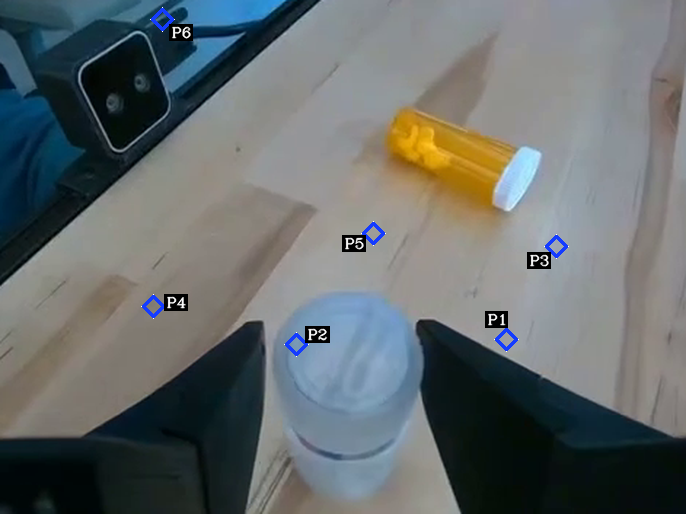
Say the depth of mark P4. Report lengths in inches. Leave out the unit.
6.8
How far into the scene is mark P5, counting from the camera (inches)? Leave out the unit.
7.8
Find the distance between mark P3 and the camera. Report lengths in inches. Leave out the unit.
7.7
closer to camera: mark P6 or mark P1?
mark P1
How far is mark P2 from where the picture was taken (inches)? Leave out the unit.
4.0
